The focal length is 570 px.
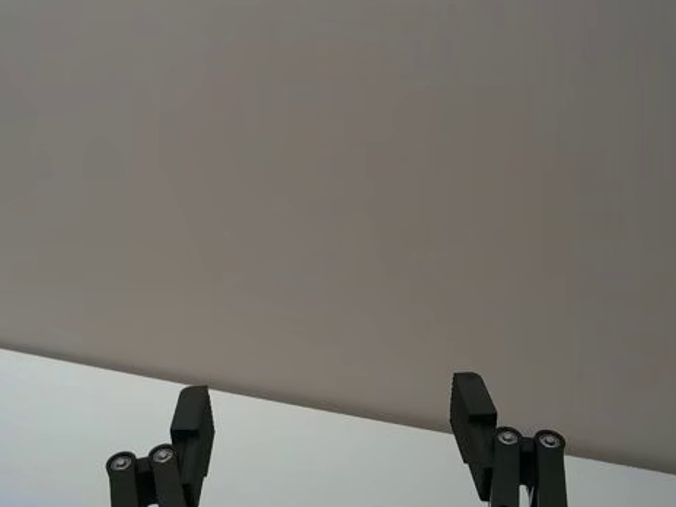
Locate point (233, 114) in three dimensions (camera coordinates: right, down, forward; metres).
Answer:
(-0.070, -0.094, 0.383)

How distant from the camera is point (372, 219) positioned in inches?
15.54

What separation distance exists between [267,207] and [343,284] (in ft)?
0.256

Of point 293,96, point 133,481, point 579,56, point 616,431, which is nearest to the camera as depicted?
point 133,481

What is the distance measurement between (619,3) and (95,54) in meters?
0.330

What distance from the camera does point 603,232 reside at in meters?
0.371

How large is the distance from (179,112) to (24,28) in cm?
12.5

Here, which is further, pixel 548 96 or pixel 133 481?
pixel 548 96

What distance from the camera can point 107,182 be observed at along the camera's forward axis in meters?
0.420

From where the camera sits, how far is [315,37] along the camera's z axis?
1.164ft

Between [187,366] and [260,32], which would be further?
[187,366]

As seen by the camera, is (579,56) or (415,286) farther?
(415,286)

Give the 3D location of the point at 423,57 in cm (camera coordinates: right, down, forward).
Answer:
(5.2, -11.9, 34.9)

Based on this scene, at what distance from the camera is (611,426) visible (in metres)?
0.423

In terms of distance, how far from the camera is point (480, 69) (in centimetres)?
34.6

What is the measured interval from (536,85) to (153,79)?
0.248 metres

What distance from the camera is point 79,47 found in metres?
0.386

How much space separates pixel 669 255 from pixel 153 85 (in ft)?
1.172

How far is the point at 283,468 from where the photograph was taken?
0.384 m

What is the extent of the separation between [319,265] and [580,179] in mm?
182

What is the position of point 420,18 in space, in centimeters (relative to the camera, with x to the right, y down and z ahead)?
(4.9, -14.0, 34.0)

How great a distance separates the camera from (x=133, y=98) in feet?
1.287

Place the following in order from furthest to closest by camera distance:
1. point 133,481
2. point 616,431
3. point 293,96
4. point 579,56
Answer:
point 616,431, point 293,96, point 579,56, point 133,481
